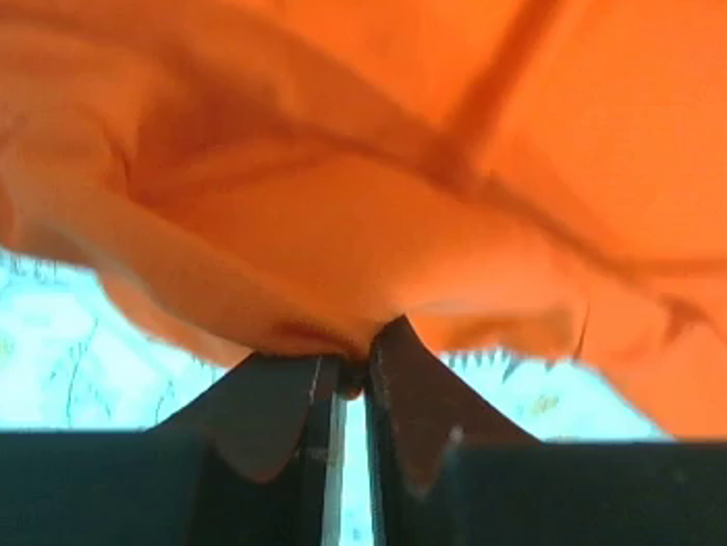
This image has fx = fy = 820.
pixel (239,38) vs pixel (543,399) farther = pixel (543,399)
pixel (480,360) vs pixel (82,71) farther = pixel (480,360)
pixel (694,335) vs pixel (117,135) farther = pixel (694,335)
